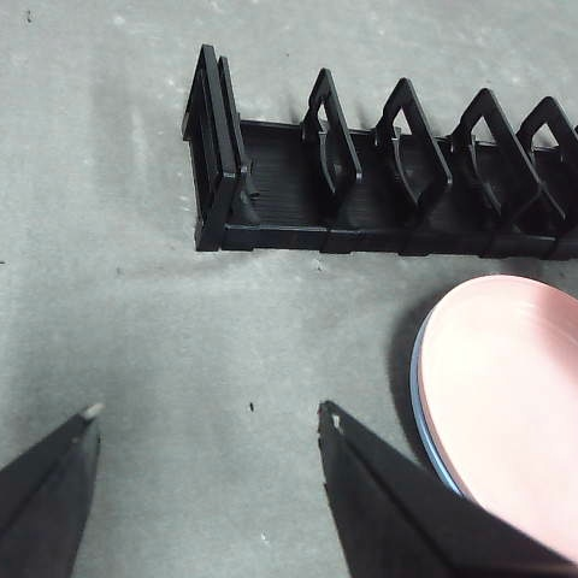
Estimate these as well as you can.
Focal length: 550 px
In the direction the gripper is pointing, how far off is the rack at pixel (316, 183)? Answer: 33.0 cm
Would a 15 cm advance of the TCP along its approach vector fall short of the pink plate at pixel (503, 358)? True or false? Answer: true
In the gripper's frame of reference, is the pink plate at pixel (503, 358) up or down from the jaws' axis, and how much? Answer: 11.2 cm down
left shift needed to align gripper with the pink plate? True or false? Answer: false
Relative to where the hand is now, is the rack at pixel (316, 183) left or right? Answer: right
